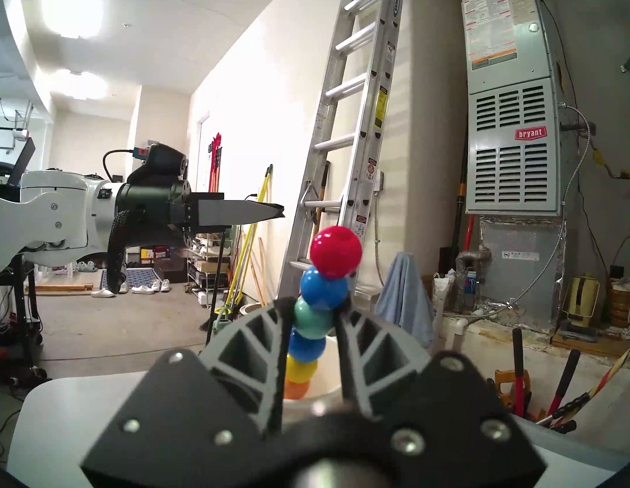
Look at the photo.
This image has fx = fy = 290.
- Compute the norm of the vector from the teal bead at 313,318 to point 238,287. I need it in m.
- I get 2.64m.
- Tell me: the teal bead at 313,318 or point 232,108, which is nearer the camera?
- I'd say the teal bead at 313,318.
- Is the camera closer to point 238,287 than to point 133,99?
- Yes
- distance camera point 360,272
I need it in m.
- Close to 1.59m.
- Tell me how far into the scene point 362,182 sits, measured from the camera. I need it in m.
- About 1.17m.
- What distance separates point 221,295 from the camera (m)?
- Its depth is about 2.96m.
